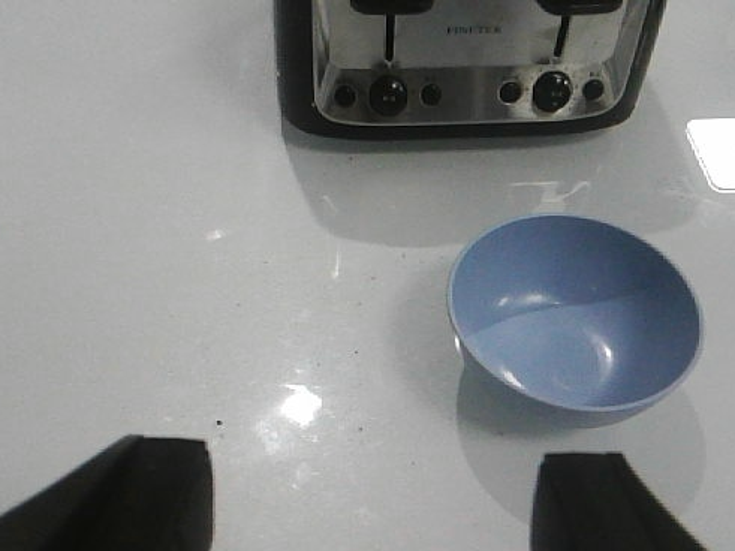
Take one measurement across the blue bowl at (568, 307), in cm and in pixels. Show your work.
Physical size ≈ 13.4 cm
Opposite edges: (460, 256), (689, 371)
Size in the image = √((689 - 460)² + (371 - 256)²) = 256 px
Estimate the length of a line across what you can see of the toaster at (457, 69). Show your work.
Physical size ≈ 25.8 cm
Opposite edges: (277, 69), (645, 69)
Size in the image = 645 - 277 = 368 px
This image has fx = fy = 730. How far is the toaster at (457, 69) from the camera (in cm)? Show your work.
Distance = focal length × physical size / size in the image = 730 × 25.8 / 368 = 51.2 cm
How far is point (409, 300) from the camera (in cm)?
46.4
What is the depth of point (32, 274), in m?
0.468
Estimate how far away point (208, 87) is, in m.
0.591
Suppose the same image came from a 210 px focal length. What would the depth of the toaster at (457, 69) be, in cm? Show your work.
Distance = focal length × physical size / size in the image = 210 × 25.8 / 368 = 14.7 cm
